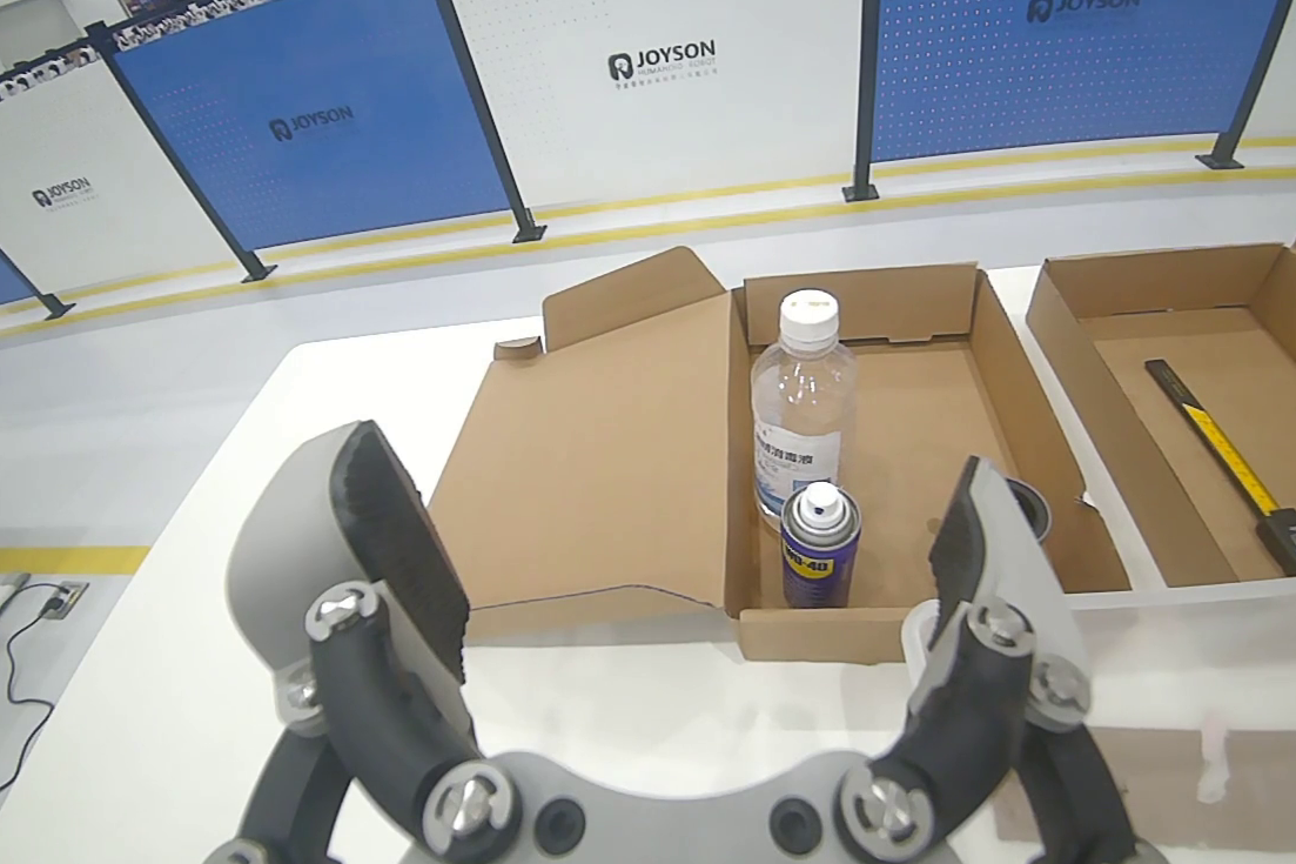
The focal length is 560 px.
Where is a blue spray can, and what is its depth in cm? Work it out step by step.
Position in the image: (821, 543)
Edges: (781, 545), (858, 545)
Span in pixels = 858 - 781 = 77 px
True span ≈ 4.1 cm
Distance = focal length · true span / span in pixels = 560 · 4.1 / 77 = 29.8 cm
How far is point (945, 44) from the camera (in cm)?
197.1
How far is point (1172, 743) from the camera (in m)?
0.286
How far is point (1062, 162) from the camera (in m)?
2.258
